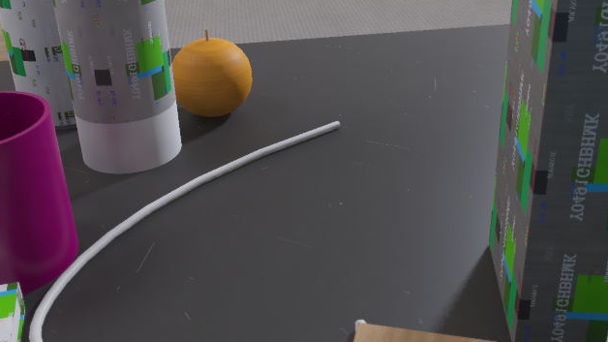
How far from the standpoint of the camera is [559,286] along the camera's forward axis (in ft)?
1.057

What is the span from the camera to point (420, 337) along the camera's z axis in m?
0.288

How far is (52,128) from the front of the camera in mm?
390

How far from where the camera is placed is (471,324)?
36.0 centimetres

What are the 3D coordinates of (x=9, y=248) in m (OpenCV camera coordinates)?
(-0.158, 0.042, 0.375)

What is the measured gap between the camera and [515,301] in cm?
33.8

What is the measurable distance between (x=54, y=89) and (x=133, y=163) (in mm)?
113

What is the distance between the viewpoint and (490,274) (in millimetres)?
396

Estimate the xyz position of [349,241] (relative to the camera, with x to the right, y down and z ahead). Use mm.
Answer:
(27, 42, 428)

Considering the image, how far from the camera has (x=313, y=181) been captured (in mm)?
495

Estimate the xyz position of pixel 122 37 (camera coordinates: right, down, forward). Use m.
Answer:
(-0.122, -0.090, 0.469)

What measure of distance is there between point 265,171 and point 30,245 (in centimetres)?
18.1

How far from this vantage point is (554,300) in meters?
0.326

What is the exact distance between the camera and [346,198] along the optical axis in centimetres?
47.3
